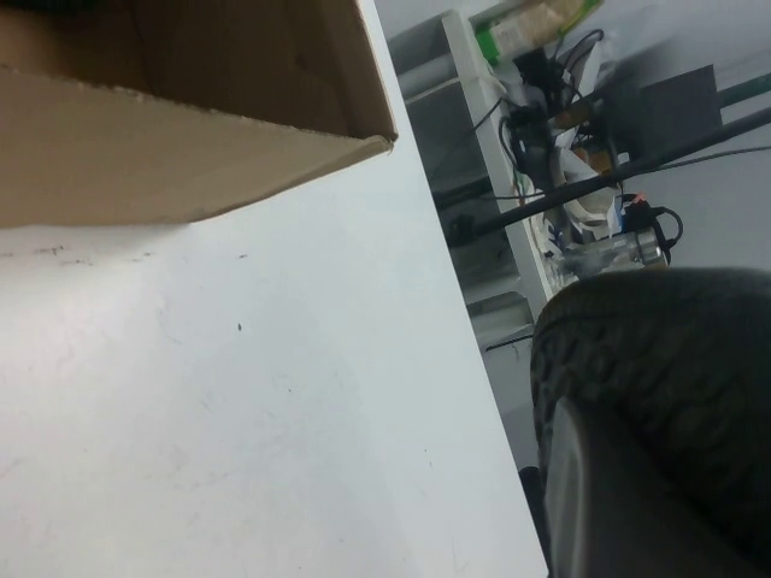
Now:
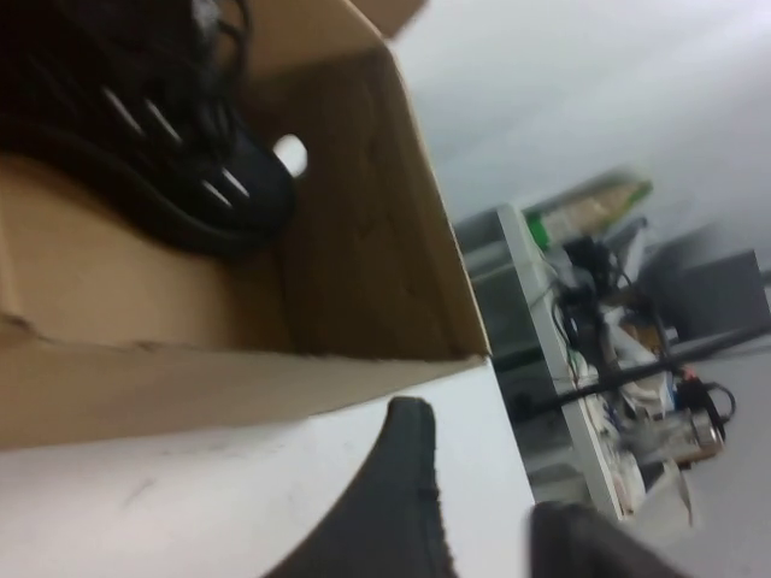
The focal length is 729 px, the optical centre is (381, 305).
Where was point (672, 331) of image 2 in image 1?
[624, 156]
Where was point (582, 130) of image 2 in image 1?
out of view
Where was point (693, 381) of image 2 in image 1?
[642, 204]
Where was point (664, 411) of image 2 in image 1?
[611, 233]
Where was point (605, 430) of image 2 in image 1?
[549, 252]
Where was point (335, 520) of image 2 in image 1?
on the gripper
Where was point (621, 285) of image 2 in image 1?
[574, 105]
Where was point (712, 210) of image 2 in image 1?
[672, 20]
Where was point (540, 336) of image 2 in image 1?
[486, 157]
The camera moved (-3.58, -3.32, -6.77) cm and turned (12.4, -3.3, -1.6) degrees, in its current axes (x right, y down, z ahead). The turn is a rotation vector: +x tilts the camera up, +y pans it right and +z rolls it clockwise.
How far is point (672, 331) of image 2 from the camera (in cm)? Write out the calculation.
Same point in image 1: (624, 156)
Lens distortion: small
Without the rotation = (624, 156) rotated by (-12.4, 3.3, 1.6) degrees = (668, 322)
Disparity in y = 322 - 331 = -9 px, too small to triangulate
Depth by eye ≈ 236.6 cm
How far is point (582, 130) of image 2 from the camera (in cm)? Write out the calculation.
Same point in image 1: out of view, so can't triangulate
Depth by eye ≈ 137.7 cm
